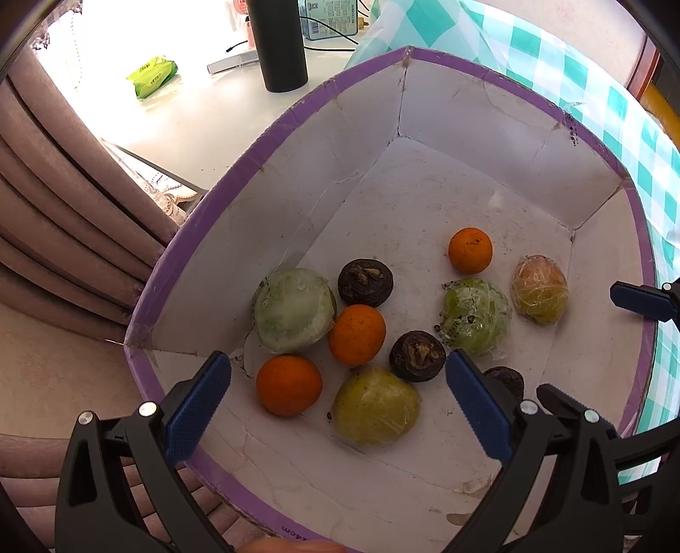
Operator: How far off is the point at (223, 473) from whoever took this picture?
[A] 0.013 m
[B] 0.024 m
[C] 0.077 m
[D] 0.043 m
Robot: C
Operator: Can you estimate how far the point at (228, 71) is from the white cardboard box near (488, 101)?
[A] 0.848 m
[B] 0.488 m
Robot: B
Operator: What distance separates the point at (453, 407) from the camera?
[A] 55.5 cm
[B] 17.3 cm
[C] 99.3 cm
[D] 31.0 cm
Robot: B
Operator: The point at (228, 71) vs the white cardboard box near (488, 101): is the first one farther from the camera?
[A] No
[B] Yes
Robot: B
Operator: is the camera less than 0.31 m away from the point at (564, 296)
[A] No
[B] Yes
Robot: B
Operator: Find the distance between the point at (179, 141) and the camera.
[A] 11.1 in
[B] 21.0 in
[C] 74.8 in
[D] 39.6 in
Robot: A
